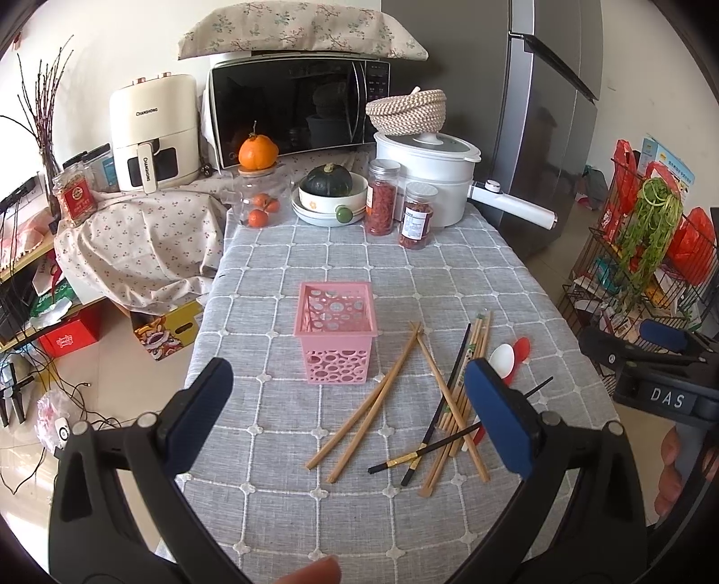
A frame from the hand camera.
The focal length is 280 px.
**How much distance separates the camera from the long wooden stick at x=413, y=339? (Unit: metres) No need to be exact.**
Maybe 0.36 m.

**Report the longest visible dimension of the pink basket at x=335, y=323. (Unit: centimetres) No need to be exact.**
It's 12 cm long.

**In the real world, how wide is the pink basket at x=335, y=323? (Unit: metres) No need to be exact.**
Looks like 0.08 m.

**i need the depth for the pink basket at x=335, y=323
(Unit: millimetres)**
It's 337 mm away.

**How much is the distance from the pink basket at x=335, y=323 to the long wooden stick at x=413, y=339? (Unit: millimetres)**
~107 mm

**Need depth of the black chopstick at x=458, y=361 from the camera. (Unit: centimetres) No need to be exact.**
Estimated at 33 cm.

